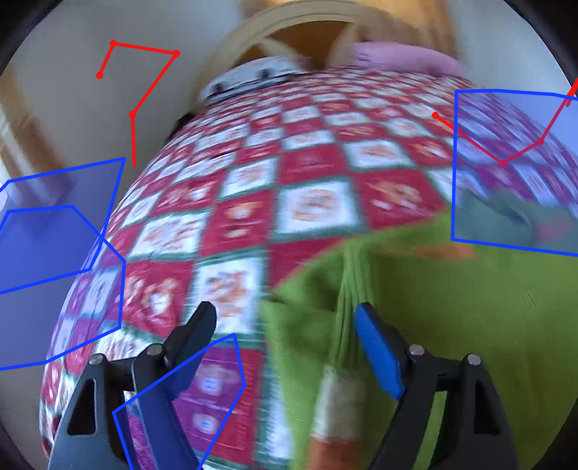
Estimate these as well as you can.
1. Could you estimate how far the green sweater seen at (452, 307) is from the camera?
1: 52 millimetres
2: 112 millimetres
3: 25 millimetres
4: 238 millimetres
2
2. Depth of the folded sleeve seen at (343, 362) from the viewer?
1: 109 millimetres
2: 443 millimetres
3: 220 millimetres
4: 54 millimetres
1
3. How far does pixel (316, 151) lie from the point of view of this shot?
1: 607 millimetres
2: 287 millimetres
2
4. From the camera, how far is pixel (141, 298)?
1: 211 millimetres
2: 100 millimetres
1
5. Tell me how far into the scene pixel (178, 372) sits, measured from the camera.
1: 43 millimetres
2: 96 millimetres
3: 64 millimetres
3
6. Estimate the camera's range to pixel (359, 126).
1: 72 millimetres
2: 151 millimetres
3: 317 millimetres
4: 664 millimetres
3
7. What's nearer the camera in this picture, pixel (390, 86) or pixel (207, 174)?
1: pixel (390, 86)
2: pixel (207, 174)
2
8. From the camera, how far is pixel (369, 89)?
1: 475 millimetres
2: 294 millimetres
1
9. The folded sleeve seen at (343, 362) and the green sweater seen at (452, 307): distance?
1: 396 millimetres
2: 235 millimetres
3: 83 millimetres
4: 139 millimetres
3
